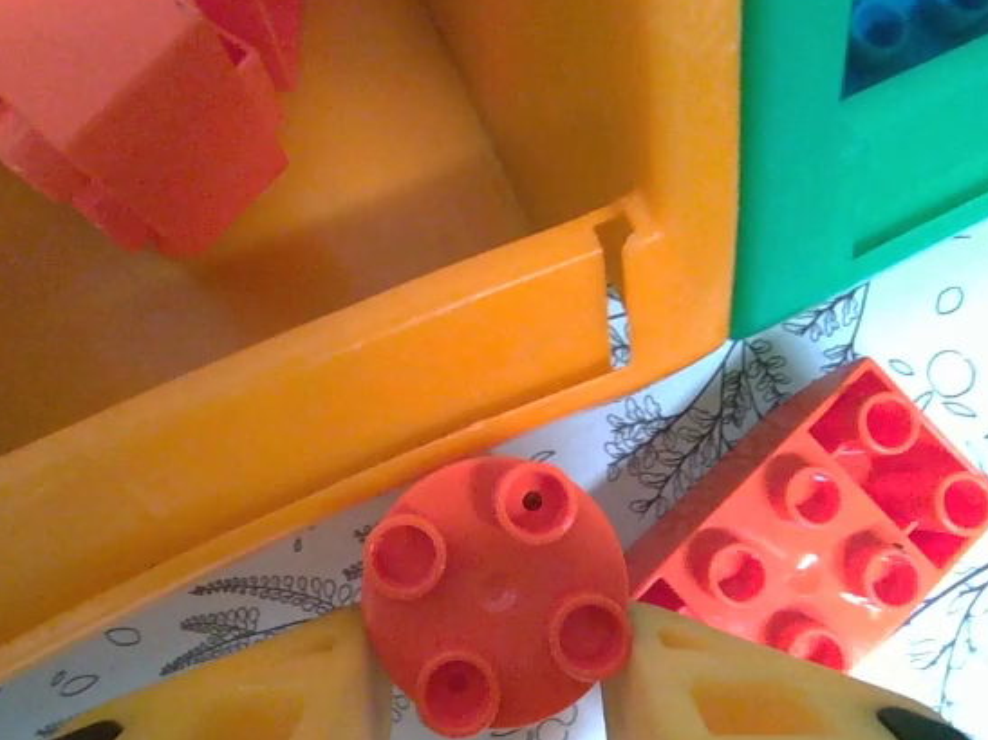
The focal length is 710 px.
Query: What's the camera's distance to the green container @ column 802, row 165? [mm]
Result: Roughly 79 millimetres
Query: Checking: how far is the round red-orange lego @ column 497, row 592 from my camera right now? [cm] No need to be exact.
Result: Roughly 8 centimetres
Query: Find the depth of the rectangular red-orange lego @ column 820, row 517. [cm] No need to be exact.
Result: Roughly 10 centimetres
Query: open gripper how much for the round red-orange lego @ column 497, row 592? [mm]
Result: Roughly 31 millimetres
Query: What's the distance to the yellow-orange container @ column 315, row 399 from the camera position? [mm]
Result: Roughly 80 millimetres
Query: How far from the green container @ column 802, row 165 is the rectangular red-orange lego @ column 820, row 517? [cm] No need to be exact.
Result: Roughly 5 centimetres
